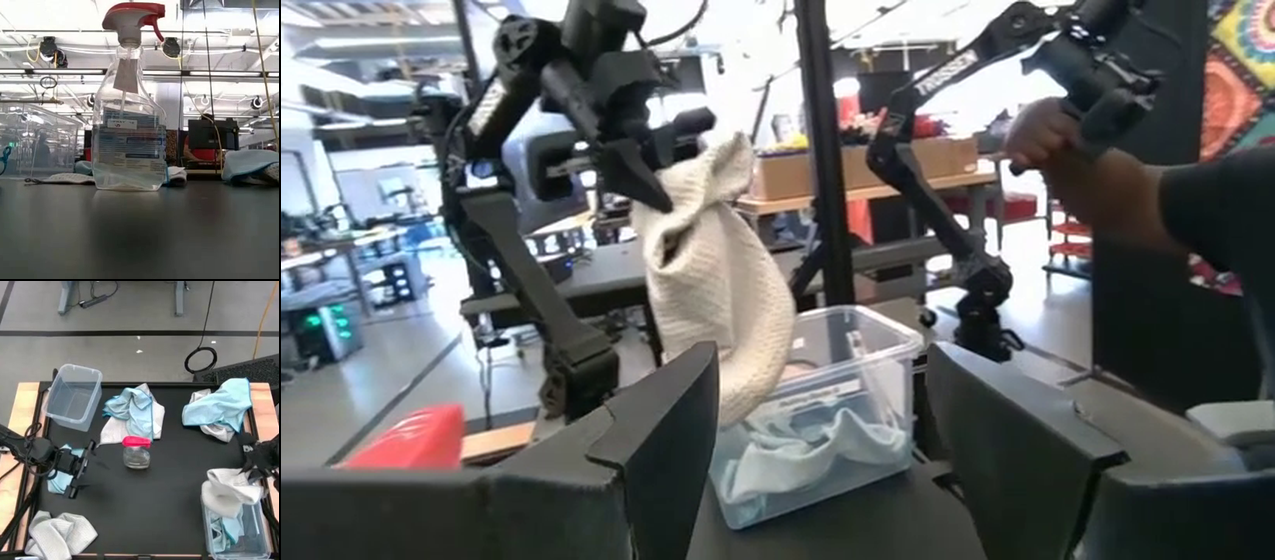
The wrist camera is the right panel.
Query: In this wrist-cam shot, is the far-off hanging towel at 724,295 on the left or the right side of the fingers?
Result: left
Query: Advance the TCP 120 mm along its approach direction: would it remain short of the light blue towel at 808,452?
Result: yes
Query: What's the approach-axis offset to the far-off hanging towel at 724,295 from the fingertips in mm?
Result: 293
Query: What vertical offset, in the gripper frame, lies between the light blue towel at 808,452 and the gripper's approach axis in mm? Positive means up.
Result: -254
